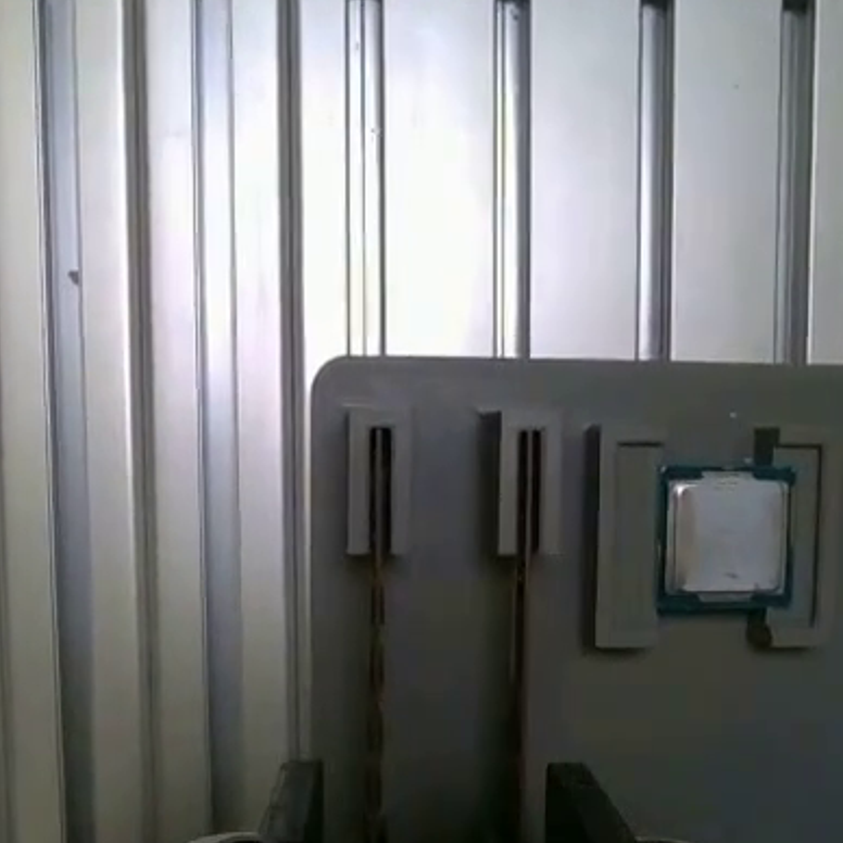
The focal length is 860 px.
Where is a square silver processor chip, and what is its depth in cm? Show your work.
Location: (728, 516)
Opposite edges: (724, 601), (728, 473)
Size in the image = sqrt((728 - 724)^2 + (601 - 473)^2) = 128 px
Real size ≈ 3.3 cm
Depth = focal length * real size / size in the image = 860 * 3.3 / 128 = 22.2 cm
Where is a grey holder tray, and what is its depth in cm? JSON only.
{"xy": [737, 733], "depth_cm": 23.4}
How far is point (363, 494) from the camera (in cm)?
20.2
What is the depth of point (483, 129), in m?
0.227
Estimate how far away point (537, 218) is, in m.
0.229
